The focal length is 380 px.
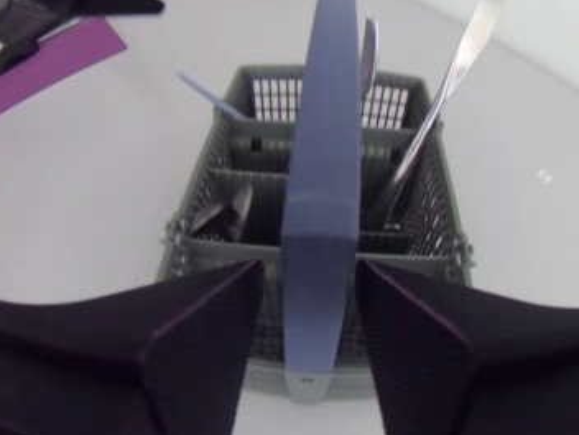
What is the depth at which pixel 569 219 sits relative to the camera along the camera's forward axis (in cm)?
31.8

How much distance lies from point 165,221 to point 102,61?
0.376 meters

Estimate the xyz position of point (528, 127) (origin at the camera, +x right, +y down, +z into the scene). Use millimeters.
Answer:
(312, -109, 407)

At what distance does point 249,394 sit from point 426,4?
0.753 meters

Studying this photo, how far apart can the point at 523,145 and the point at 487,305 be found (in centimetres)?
42.1

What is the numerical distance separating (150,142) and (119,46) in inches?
11.42

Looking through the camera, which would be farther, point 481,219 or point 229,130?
point 481,219

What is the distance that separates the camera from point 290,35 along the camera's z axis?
54.9 cm

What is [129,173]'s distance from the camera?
14.69 inches

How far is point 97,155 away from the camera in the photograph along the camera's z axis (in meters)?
0.392

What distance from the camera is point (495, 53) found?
523 millimetres

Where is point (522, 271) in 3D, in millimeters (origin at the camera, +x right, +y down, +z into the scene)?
(207, 55, 289)

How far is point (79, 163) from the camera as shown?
15.14 inches

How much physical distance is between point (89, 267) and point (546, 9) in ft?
2.401

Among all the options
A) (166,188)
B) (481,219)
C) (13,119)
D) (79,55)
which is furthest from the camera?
(79,55)

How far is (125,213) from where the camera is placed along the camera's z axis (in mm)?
342

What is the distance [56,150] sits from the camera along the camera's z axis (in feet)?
1.312

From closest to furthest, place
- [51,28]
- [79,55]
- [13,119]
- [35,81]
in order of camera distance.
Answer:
[13,119]
[35,81]
[79,55]
[51,28]

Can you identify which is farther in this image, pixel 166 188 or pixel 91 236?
pixel 166 188

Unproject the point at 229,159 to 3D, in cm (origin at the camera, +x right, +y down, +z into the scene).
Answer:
(-4.5, -4.3, 27.5)

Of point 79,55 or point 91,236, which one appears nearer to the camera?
point 91,236

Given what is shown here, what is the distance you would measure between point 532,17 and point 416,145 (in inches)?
19.77

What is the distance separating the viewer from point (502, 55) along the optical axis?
20.58 inches
